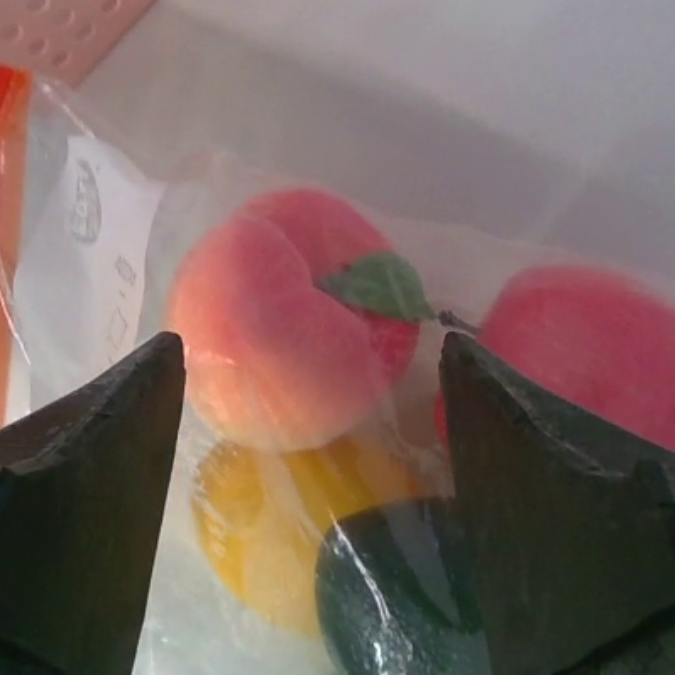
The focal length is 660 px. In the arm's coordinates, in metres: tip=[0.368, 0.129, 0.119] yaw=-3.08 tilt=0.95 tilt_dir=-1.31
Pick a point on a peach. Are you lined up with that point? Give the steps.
Peach: pixel (288, 366)
Going straight down, the gripper lands at: (332, 336)
Gap right in the image ≈ -0.009 m
Gap up in the image ≈ -0.007 m
Image right, in the arm's axes = (cos(yaw), sin(yaw)) = (cos(-3.08), sin(-3.08)) = (-0.998, -0.062)
Image up, in the arm's axes = (-sin(yaw), cos(yaw)) = (0.062, -0.998)
Move = gap right · image right + gap up · image up = -0.009 · (-0.998, -0.062) + (-0.007) · (0.062, -0.998) = (0.009, 0.008) m
New position = tip + move = (0.368, 0.129) + (0.009, 0.008) = (0.377, 0.137) m
Distance to move = √(0.009² + 0.008²) = 0.012 m
Lined up (within 0.02 m)? 0.012 < 0.02, so yes
